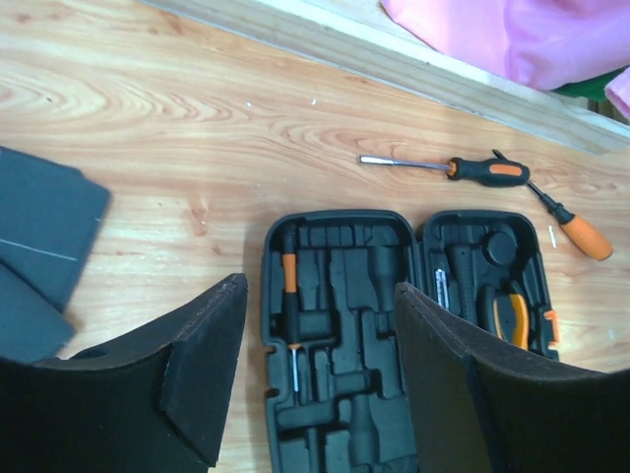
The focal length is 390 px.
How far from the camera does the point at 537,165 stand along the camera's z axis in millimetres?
462

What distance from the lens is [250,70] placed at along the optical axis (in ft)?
1.187

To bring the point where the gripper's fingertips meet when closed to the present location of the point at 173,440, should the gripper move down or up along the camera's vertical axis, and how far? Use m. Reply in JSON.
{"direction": "down", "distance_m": 0.023}

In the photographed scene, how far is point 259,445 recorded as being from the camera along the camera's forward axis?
12.56 inches

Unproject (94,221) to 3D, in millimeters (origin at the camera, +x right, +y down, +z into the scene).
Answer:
(-175, -14, 293)

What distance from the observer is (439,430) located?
0.089 meters

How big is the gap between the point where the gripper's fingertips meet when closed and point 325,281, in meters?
0.185

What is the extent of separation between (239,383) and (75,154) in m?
0.229

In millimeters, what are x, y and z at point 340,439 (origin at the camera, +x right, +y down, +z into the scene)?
(16, 165, 317)

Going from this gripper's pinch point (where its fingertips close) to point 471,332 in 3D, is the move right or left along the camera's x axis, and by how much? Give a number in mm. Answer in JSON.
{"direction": "right", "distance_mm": 37}

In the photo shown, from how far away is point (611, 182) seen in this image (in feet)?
1.639

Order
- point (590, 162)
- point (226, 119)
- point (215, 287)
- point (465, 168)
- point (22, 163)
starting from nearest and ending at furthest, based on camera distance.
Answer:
point (215, 287) < point (22, 163) < point (226, 119) < point (465, 168) < point (590, 162)

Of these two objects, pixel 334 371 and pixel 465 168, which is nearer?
pixel 334 371

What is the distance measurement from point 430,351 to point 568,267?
44.8 cm

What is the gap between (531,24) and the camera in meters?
0.432

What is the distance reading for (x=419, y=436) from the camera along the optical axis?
0.107m

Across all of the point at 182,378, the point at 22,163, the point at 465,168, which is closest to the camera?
the point at 182,378

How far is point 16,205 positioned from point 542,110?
49.9 centimetres

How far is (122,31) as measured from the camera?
32.9 centimetres

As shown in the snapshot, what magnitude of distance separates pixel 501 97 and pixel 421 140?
9.3 cm

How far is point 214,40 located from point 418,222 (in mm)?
264

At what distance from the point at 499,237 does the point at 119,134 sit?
376 millimetres

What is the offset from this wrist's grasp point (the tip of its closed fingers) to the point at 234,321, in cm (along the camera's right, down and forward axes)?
(-2.8, 0.9, -2.0)

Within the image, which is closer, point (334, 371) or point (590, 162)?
point (334, 371)

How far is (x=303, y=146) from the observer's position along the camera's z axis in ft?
1.209

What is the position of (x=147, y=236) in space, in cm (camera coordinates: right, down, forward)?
(-14.3, -0.3, 31.4)

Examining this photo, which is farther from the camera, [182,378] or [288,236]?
[288,236]
